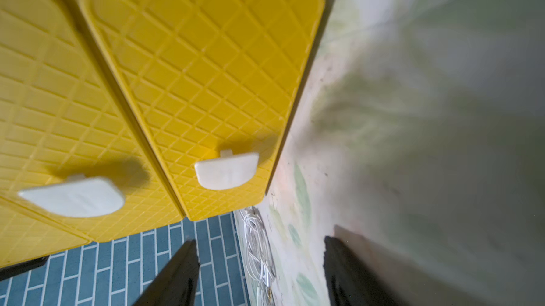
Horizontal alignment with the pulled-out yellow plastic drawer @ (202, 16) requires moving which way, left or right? left
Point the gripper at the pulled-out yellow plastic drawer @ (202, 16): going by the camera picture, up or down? up
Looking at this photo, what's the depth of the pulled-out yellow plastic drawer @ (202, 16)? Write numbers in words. six centimetres
